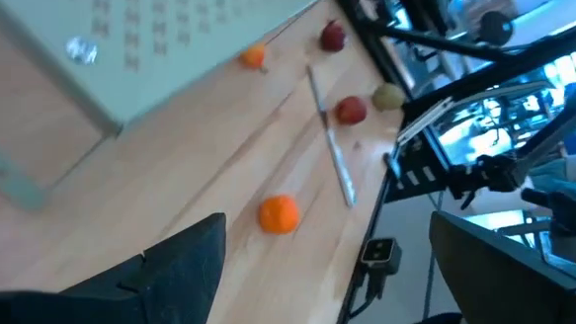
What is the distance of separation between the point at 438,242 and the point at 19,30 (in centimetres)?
15.3

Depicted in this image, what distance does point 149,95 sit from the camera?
13.0 centimetres

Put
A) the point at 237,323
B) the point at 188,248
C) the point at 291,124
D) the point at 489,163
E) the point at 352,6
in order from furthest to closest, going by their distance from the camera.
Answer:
1. the point at 489,163
2. the point at 352,6
3. the point at 291,124
4. the point at 237,323
5. the point at 188,248

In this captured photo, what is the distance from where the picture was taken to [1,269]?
0.640 ft

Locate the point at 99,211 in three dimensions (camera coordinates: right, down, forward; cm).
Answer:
(-14.1, 3.7, 24.2)

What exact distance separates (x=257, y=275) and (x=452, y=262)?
0.854ft

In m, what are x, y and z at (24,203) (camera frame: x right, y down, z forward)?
(-0.173, 0.028, 0.212)

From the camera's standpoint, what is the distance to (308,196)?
0.419 m

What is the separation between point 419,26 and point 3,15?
1.104m

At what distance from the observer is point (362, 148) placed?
22.10 inches

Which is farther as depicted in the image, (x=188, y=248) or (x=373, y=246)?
(x=373, y=246)

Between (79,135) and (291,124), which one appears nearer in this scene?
(79,135)

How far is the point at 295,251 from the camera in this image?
37.0 centimetres

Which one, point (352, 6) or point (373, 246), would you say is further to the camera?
point (352, 6)

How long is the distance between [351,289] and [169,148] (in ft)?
0.962

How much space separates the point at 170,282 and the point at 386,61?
0.763m

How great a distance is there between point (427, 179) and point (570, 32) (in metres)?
0.419

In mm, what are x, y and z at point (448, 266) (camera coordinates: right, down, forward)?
(48, 31, 93)

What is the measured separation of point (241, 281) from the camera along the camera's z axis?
30.8cm

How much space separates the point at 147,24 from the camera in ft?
0.460

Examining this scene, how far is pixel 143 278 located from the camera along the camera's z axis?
0.064 metres

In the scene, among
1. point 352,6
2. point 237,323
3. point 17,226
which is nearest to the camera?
point 17,226

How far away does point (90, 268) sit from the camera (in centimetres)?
22.7
